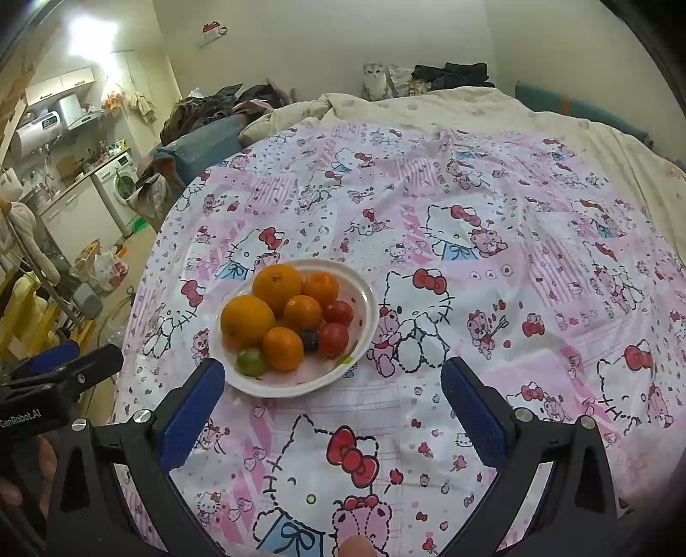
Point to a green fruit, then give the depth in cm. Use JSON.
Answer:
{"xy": [251, 362], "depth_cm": 25.2}

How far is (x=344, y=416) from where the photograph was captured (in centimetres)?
21.5

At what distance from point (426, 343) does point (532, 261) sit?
7.42 inches

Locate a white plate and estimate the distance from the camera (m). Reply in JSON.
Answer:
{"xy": [369, 300], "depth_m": 0.290}

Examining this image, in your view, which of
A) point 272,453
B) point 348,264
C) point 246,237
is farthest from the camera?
point 246,237

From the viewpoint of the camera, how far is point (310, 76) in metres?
1.132

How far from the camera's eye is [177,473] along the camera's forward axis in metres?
0.180

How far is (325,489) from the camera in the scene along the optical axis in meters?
0.166

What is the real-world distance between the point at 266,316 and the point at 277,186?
0.376 m

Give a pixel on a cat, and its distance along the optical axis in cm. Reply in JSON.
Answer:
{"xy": [375, 82], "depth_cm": 102.9}

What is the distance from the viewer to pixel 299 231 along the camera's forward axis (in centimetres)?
41.2

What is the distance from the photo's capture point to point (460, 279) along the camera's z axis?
0.284 metres

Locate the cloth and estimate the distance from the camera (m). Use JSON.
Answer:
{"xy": [515, 257], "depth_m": 0.278}

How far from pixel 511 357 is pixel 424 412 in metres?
0.113

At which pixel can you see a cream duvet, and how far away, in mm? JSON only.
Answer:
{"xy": [472, 107], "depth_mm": 838}

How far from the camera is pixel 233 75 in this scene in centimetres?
112.3

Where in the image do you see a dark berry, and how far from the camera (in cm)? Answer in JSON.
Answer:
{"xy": [309, 341], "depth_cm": 26.9}

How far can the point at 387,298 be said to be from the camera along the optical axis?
0.986ft

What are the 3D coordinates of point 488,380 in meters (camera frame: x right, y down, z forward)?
(0.148, 0.090, 0.208)

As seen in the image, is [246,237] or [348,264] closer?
[348,264]

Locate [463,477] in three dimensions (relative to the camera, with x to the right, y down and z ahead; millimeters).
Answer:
(97, 142, 140)

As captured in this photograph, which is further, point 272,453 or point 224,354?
point 224,354

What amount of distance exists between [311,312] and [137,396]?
0.805 ft
